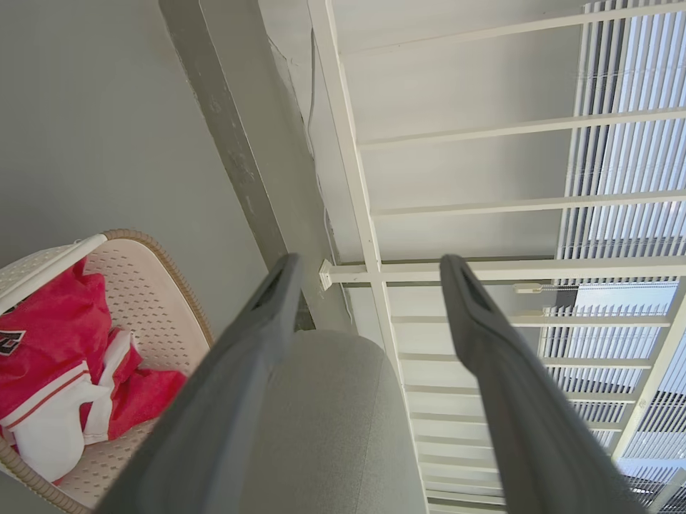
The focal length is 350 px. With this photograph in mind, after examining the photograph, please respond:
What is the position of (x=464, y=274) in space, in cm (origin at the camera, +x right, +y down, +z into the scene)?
(3.3, 0.5, 9.3)

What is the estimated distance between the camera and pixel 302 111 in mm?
985

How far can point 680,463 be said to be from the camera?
138.4cm

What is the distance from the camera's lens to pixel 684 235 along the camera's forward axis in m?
0.833

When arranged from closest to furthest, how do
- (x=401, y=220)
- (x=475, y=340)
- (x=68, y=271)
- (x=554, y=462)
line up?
(x=554, y=462) → (x=475, y=340) → (x=68, y=271) → (x=401, y=220)

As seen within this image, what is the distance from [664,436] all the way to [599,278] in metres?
0.945

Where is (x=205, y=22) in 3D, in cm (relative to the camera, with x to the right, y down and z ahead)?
(-24.0, -41.0, 59.8)

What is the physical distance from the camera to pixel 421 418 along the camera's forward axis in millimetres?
1454

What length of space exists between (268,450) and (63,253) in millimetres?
429

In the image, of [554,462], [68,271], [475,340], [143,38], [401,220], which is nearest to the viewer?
[554,462]

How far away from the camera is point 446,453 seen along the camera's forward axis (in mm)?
1553

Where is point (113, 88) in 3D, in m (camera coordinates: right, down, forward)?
(-0.341, -0.250, 0.515)

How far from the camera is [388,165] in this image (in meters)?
1.084

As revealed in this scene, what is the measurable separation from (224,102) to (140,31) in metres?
0.168

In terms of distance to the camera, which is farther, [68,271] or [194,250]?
[194,250]

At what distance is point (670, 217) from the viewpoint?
81.4 centimetres

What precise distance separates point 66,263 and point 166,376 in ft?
0.793

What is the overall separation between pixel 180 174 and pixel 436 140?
53.1cm

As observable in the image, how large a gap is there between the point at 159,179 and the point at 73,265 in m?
0.257

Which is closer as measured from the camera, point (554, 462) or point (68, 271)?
point (554, 462)

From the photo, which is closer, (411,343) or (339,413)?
(339,413)

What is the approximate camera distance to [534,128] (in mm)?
694

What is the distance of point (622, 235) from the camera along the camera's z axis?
87.0 cm
